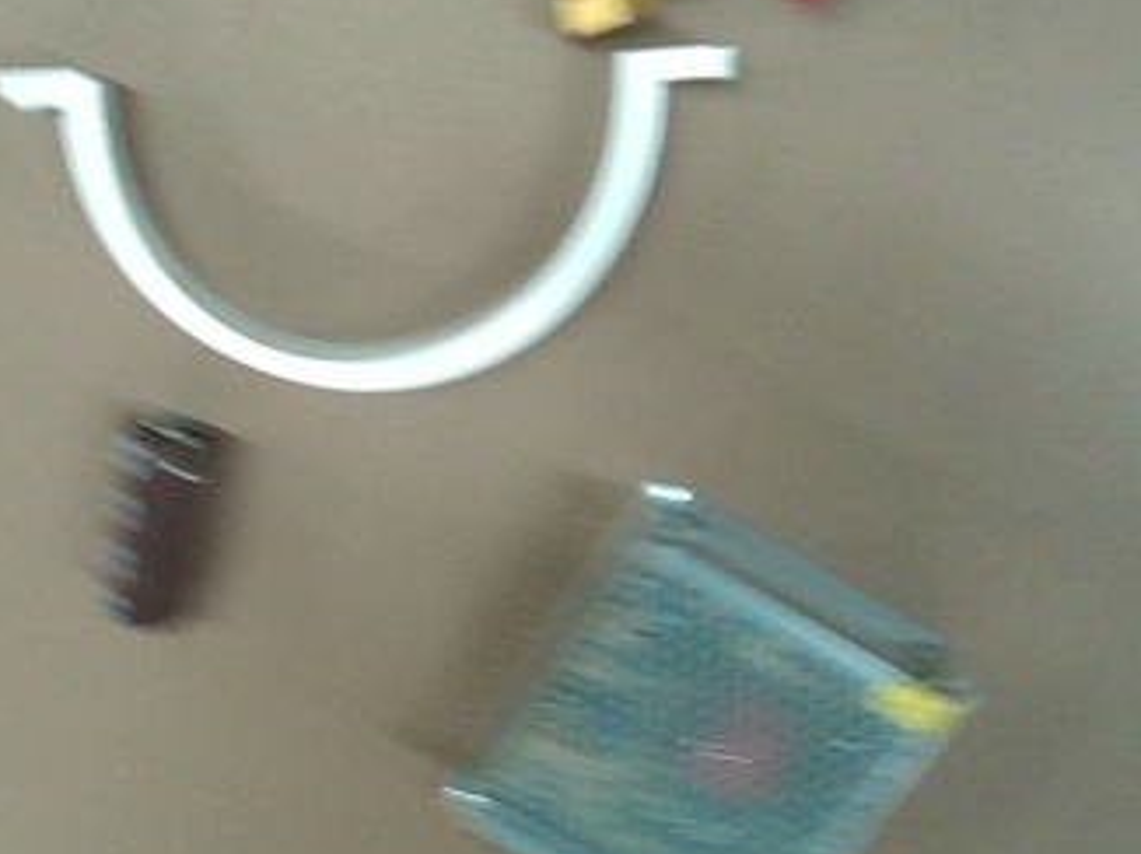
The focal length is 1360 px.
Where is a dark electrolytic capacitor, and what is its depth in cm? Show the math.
Pixel: (162, 449)
Edge pixels: (135, 624), (176, 415)
Size in the image = √((176 - 135)² + (624 - 415)²) = 213 px
Physical size ≈ 6.6 cm
Depth = focal length · physical size / size in the image = 1360 · 6.6 / 213 = 42.1 cm
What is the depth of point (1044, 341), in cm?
38.9
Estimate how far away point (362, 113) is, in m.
0.390
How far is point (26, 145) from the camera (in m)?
0.403
